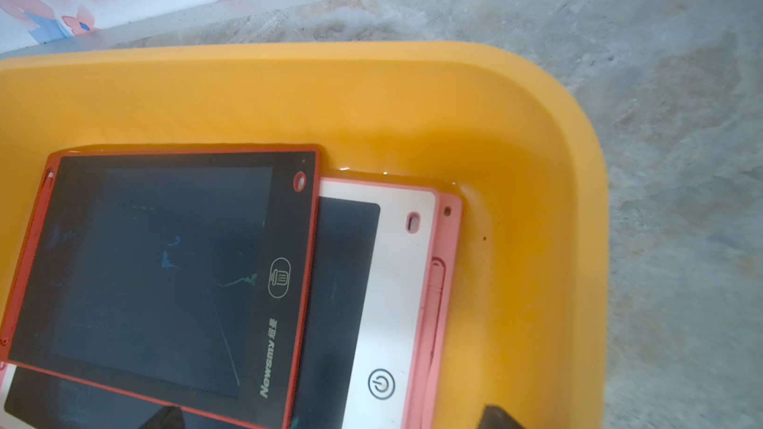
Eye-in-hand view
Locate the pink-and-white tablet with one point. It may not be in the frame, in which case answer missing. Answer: <391, 304>
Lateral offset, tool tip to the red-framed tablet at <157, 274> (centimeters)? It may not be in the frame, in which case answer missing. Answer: 10.6 to the left
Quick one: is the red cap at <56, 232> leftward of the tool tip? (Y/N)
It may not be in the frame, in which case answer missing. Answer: missing
